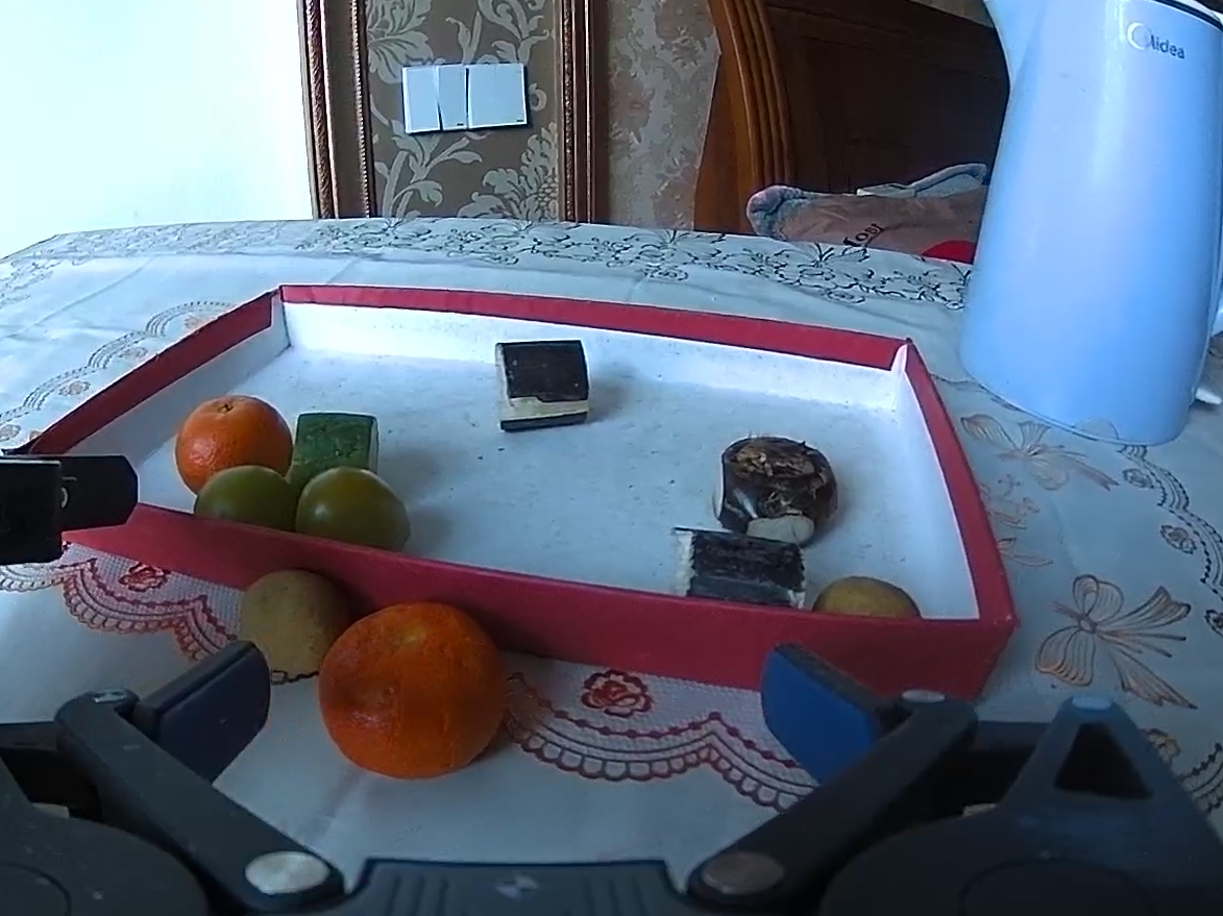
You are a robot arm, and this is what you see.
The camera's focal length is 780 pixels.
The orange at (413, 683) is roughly 4.3 centimetres across.
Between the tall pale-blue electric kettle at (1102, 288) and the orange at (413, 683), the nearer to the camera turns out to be the orange.
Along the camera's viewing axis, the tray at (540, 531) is 25.9 centimetres out.
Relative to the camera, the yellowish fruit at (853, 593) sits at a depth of 18.6 centimetres.
